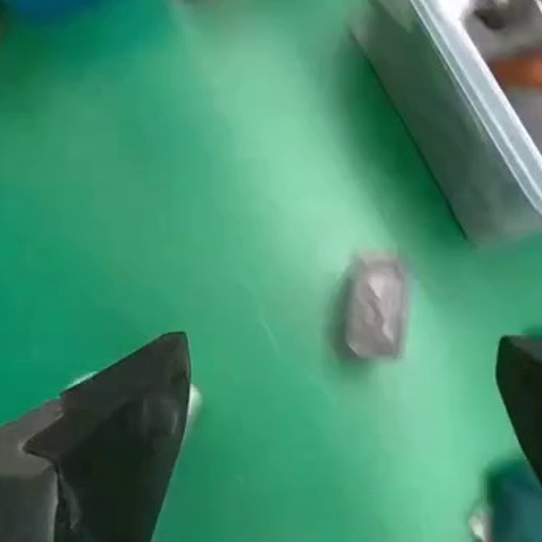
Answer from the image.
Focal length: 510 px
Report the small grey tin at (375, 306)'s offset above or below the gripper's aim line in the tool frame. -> Shift 6.2 centimetres down.
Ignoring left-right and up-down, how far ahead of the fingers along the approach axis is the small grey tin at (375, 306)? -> Estimated 15.8 centimetres.
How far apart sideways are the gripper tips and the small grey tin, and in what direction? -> I'd say 3.1 centimetres to the right.
